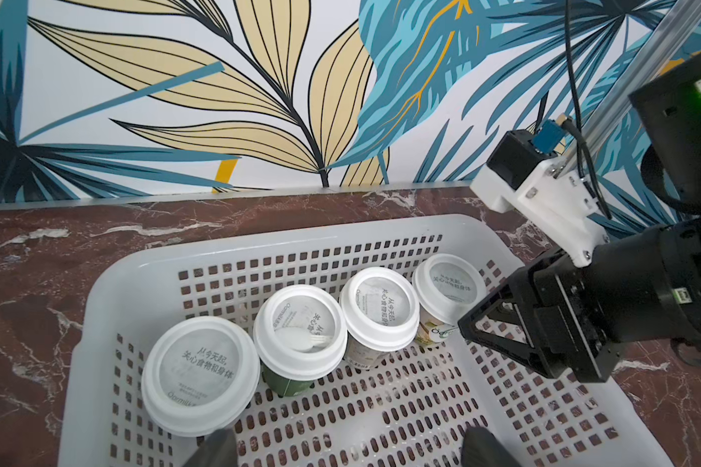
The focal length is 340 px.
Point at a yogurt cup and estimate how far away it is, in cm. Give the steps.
Position in the image: (377, 298)
Endpoints: (375, 267), (384, 354)
Apparent size = √((384 - 375)² + (354 - 267)²) = 87 px
Real size ≈ 7.1 cm
Depth = focal length × real size / apparent size = 340 × 7.1 / 87 = 27.7 cm
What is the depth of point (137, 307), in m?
0.232
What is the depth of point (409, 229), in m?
0.325
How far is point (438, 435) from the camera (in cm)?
30.6
